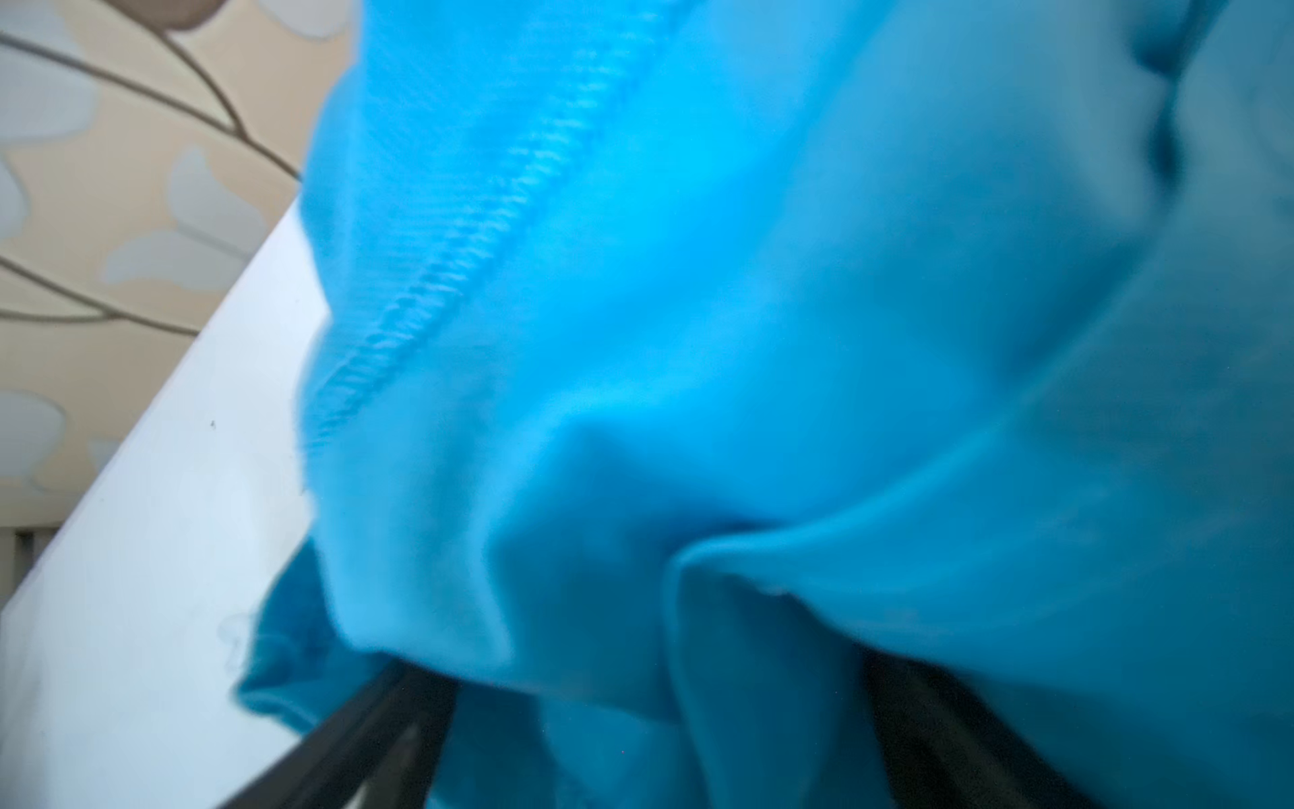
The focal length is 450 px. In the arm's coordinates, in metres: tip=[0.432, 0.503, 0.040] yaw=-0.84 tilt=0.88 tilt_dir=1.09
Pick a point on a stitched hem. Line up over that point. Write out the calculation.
Stitched hem: pixel (490, 210)
Where the gripper would land: (695, 635)
Error right in the image: about -0.004 m
Error up in the image: about 0.064 m
Image right, in the arm's axes = (cos(yaw), sin(yaw)) = (cos(-0.84), sin(-0.84)) = (0.667, -0.745)
Image up, in the arm's axes = (-sin(yaw), cos(yaw)) = (0.745, 0.667)
Move = error right * image right + error up * image up = -0.004 * (0.667, -0.745) + 0.064 * (0.745, 0.667) = (0.045, 0.046) m
New position = tip + move = (0.432, 0.503) + (0.045, 0.046) = (0.477, 0.549) m
Distance to move = sqrt(0.045^2 + 0.046^2) = 0.064 m
Already lined up (within 0.02 m)? 0.064 >= 0.02, so no
